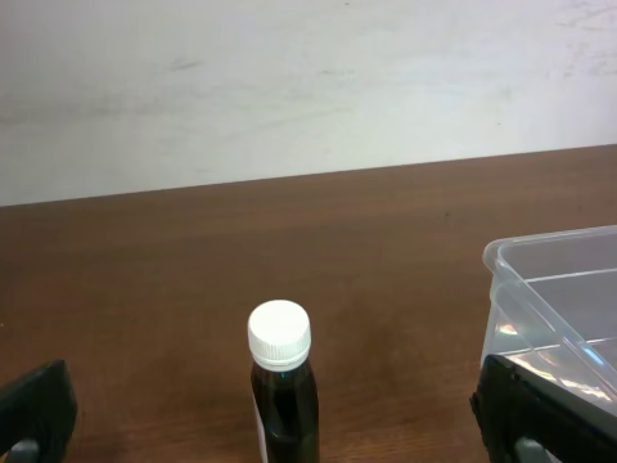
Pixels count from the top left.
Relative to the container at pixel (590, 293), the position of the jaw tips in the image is lower.
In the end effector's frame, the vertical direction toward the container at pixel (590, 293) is down.
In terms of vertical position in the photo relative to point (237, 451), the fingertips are further up.
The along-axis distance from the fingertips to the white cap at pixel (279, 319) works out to 9.1 centimeters.
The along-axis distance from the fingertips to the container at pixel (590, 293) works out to 17.9 centimeters.
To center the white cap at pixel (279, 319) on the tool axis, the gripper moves 0.1 centimeters to the right and 5.3 centimeters down.
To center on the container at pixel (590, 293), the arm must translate right.
